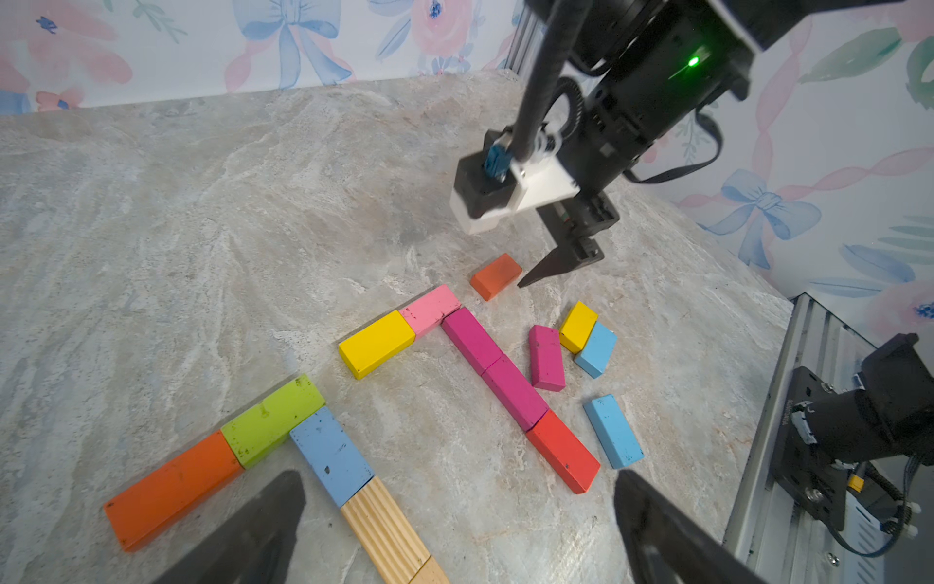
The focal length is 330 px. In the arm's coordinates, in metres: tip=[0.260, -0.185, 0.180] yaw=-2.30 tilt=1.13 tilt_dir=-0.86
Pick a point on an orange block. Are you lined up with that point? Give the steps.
Orange block: at (157, 501)
Going straight down, the gripper lands at: (398, 526)
Offset right in the image ≈ -0.143 m
Offset up in the image ≈ 0.009 m
Image right, in the arm's axes = (cos(yaw), sin(yaw)) = (cos(-2.30), sin(-2.30)) = (-0.666, -0.746)
Image up, in the arm's axes = (-sin(yaw), cos(yaw)) = (0.746, -0.666)
Move = offset right × image right + offset up × image up = -0.143 × (-0.666, -0.746) + 0.009 × (0.746, -0.666) = (0.102, 0.101) m
Target = tip + move = (0.260, -0.185) + (0.102, 0.101) = (0.362, -0.084) m
Length of the move = √(0.102² + 0.101²) = 0.144 m
Lined up (within 0.02 m)? 0.144 ≥ 0.02, so no
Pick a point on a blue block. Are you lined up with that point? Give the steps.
Blue block: at (342, 469)
Going straight down, the gripper lands at: (398, 526)
Offset right in the image ≈ -0.042 m
Offset up in the image ≈ 0.031 m
Image right, in the arm's axes = (cos(yaw), sin(yaw)) = (cos(-2.30), sin(-2.30)) = (-0.666, -0.746)
Image up, in the arm's axes = (-sin(yaw), cos(yaw)) = (0.746, -0.666)
Move = offset right × image right + offset up × image up = -0.042 × (-0.666, -0.746) + 0.031 × (0.746, -0.666) = (0.051, 0.011) m
Target = tip + move = (0.260, -0.185) + (0.051, 0.011) = (0.311, -0.174) m
Length of the move = √(0.051² + 0.011²) = 0.052 m
Lined up (within 0.02 m)? 0.052 ≥ 0.02, so no
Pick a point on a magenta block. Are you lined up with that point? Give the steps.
Magenta block: at (543, 337)
Going straight down, the gripper lands at: (398, 526)
Offset right in the image ≈ 0.132 m
Offset up in the image ≈ 0.155 m
Image right, in the arm's axes = (cos(yaw), sin(yaw)) = (cos(-2.30), sin(-2.30)) = (-0.666, -0.746)
Image up, in the arm's axes = (-sin(yaw), cos(yaw)) = (0.746, -0.666)
Move = offset right × image right + offset up × image up = 0.132 × (-0.666, -0.746) + 0.155 × (0.746, -0.666) = (0.028, -0.202) m
Target = tip + move = (0.260, -0.185) + (0.028, -0.202) = (0.288, -0.387) m
Length of the move = √(0.028² + (-0.202)²) = 0.204 m
Lined up (within 0.02 m)? 0.204 ≥ 0.02, so no
